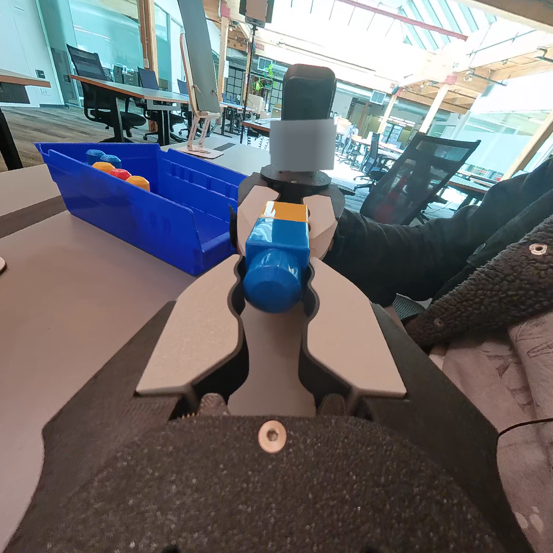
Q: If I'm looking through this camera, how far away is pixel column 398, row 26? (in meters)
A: Roughly 4.742 m.
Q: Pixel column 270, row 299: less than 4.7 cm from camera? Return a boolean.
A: false
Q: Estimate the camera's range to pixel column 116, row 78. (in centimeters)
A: 460.1 cm from the camera.
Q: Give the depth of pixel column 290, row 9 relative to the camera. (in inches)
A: About 188.9 in.
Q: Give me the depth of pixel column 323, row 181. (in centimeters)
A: The depth is 23.2 cm.
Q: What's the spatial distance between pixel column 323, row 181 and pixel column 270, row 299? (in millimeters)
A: The distance is about 173 mm.
